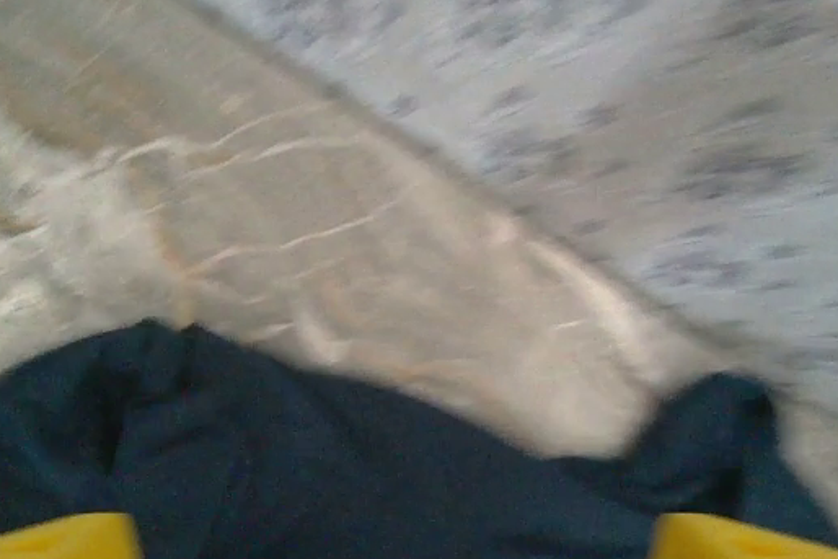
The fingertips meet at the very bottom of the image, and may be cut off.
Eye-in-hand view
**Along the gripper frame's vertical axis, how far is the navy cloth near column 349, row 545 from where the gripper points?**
down: 122 mm

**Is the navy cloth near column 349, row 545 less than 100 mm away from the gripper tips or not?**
no

